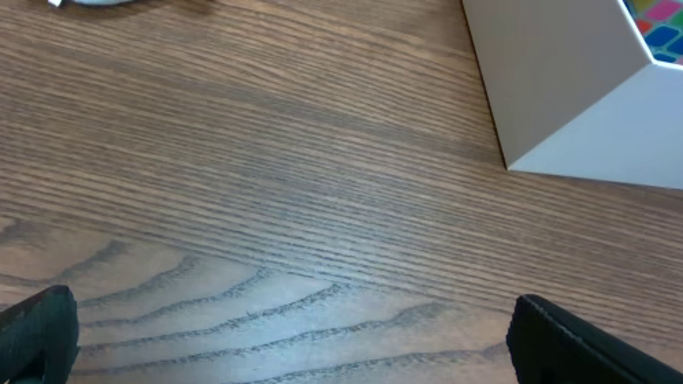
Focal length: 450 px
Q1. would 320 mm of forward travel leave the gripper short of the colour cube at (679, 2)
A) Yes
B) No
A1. B) No

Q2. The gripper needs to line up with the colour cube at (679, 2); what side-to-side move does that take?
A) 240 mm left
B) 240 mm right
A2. B) 240 mm right

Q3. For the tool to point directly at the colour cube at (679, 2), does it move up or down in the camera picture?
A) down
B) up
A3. B) up

